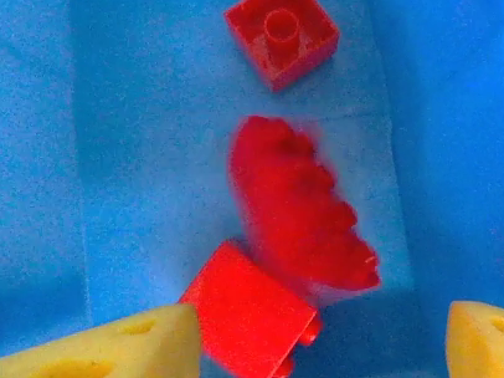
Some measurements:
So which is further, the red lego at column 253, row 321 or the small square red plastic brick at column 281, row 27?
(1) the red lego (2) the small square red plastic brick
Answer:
(2) the small square red plastic brick
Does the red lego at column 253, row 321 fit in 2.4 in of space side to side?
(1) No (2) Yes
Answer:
(2) Yes
